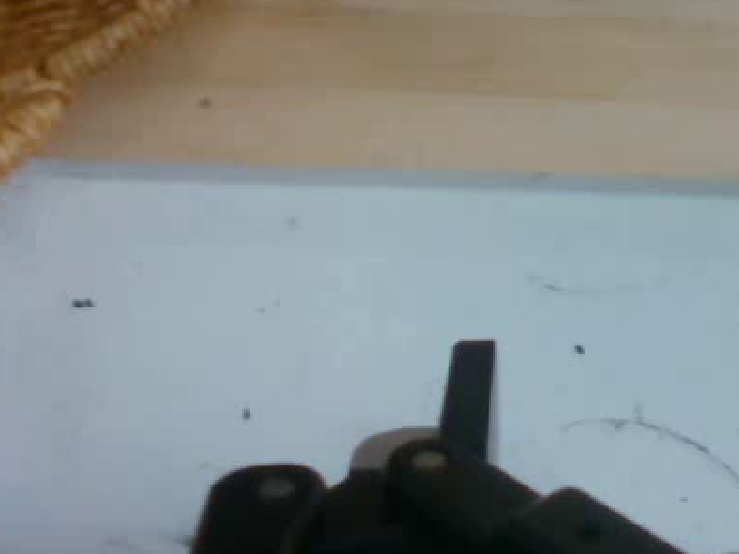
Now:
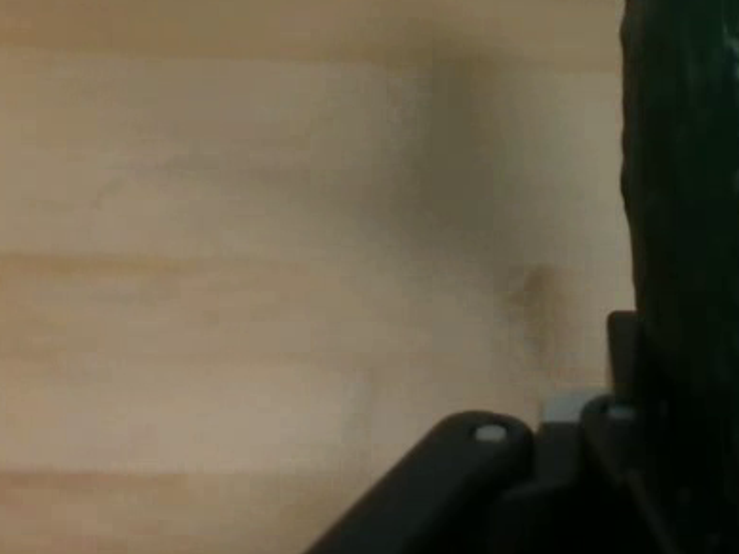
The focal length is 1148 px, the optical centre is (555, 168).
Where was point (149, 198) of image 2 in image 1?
out of view
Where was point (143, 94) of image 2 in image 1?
out of view
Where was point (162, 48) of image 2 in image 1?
out of view
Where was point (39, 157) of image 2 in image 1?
out of view
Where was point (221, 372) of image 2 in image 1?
out of view
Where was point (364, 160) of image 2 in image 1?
out of view
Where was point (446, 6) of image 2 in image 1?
out of view
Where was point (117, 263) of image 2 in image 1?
out of view
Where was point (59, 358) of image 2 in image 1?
out of view
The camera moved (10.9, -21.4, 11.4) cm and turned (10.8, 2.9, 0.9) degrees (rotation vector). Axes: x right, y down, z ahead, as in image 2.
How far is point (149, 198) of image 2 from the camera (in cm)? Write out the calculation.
In image 1: out of view, so can't triangulate
Depth by eye ≈ 27.1 cm
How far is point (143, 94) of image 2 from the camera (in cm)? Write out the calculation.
In image 1: out of view, so can't triangulate
Depth by eye ≈ 27.6 cm
